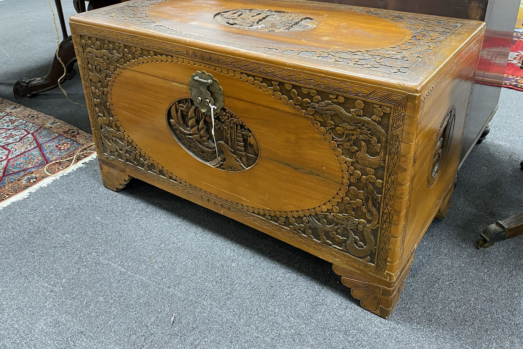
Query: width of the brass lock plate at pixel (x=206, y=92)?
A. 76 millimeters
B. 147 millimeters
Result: A
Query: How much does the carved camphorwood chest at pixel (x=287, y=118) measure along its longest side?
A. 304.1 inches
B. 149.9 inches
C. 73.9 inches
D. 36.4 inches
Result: D
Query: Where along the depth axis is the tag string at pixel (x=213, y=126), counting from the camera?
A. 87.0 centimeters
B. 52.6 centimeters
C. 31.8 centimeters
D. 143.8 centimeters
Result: D
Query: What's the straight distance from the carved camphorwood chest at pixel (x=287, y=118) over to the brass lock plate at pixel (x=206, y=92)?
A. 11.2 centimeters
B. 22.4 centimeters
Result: B
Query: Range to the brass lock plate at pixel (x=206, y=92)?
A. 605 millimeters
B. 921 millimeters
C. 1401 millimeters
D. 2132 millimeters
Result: C
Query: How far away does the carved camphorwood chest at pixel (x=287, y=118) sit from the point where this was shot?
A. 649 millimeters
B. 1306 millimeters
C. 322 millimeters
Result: B
